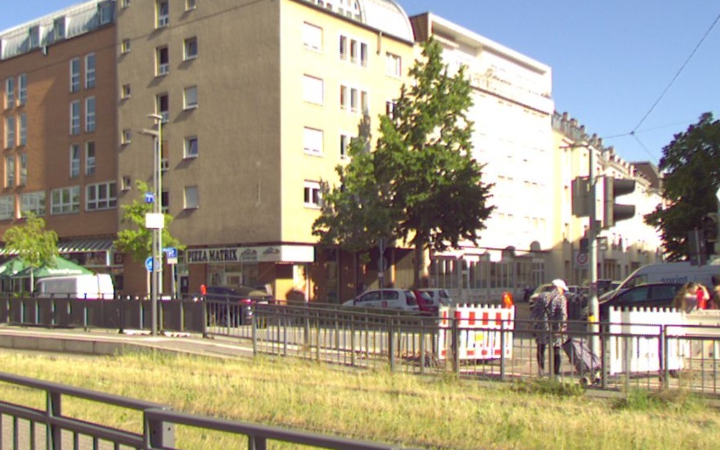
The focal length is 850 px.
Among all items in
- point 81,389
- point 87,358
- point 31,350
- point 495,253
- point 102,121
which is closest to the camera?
point 81,389

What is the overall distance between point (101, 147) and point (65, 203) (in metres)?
6.72

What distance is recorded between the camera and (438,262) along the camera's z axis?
192ft

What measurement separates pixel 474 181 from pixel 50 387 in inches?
1415

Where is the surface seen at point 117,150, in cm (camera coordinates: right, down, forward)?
(-1473, -443, 5026)

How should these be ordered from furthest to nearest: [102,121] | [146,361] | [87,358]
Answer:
[102,121], [87,358], [146,361]

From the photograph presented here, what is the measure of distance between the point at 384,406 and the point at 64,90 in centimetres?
5057

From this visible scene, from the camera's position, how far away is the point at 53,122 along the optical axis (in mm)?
55290

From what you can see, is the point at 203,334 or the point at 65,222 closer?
the point at 203,334

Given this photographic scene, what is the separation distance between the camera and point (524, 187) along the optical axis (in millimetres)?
69462

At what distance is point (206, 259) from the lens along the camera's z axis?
45.6 m

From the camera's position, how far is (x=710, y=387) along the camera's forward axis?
10.5 meters

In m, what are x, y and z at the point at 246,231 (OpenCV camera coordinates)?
(-6.01, 0.36, 43.96)

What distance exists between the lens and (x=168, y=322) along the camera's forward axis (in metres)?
18.8

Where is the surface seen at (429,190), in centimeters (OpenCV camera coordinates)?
(343, -170, 4421)

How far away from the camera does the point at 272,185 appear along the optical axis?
43.1 m

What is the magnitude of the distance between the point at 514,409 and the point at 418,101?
3733cm

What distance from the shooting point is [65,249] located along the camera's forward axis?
2126 inches

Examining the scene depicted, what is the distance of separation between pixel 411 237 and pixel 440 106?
10153 mm

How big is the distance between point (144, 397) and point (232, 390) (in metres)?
1.37

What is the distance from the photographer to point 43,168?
55.8 m

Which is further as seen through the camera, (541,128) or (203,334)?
(541,128)
